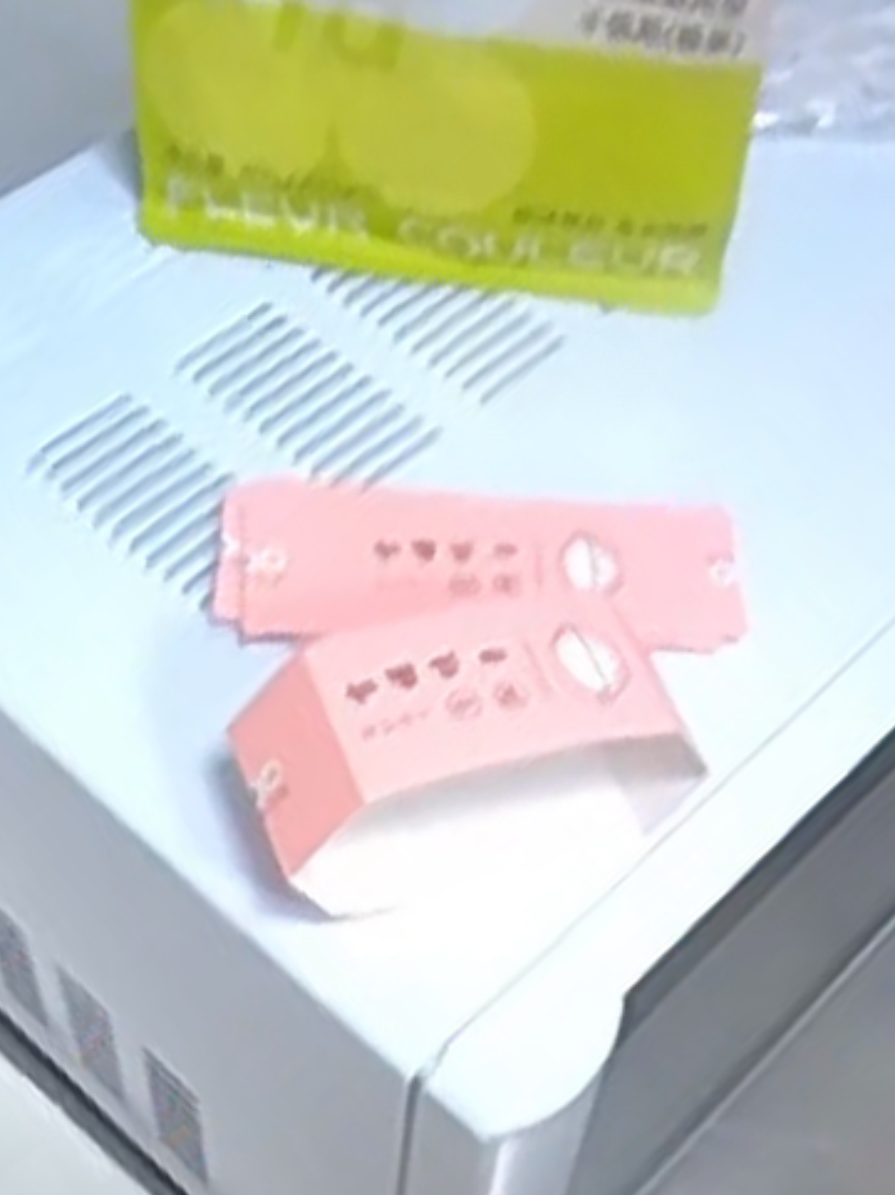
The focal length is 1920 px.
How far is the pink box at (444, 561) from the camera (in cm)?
51.6
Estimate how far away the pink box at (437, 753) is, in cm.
45.1
